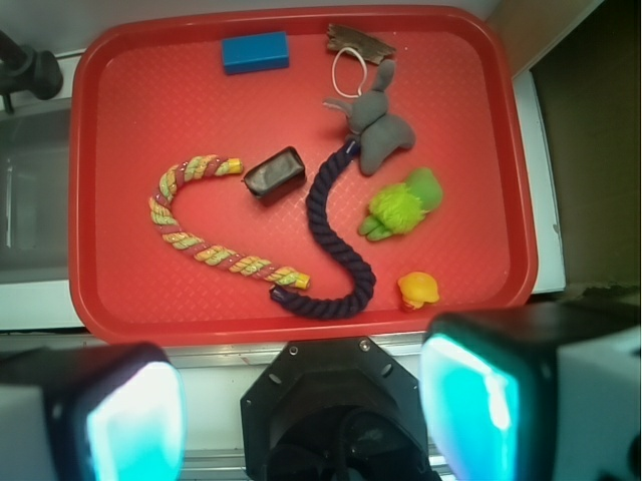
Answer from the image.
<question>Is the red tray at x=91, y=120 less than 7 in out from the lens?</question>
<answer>no</answer>
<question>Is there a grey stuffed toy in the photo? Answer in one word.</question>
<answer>Yes</answer>
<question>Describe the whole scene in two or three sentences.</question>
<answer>A red tray holds an assortment of small objects, including two pieces of rope, some soft toys, a blue block and a dark container. Black gripper parts with a bright cyan glow show at the bottom of the view. Metal and white surfaces surround the tray.</answer>
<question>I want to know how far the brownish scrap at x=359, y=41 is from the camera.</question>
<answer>11.5 in</answer>
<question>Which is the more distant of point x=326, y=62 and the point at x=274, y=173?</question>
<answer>point x=326, y=62</answer>
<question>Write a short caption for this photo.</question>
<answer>Assorted toys and ropes on a tray</answer>
